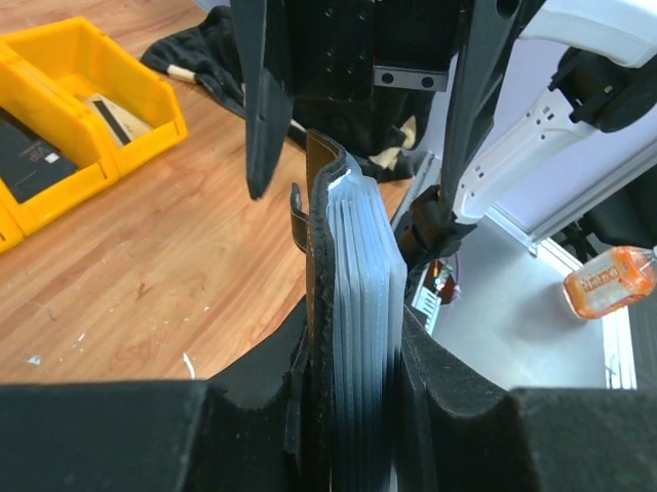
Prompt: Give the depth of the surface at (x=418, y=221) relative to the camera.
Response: It's about 24.4 inches away.

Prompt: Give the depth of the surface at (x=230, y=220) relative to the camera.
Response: It's about 23.8 inches away.

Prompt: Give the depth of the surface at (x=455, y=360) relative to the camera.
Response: It's about 3.6 inches away.

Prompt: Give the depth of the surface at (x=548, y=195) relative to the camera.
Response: It's about 34.2 inches away.

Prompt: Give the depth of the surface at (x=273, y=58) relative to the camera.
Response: It's about 6.8 inches away.

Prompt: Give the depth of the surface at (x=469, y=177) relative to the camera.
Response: It's about 22.0 inches away.

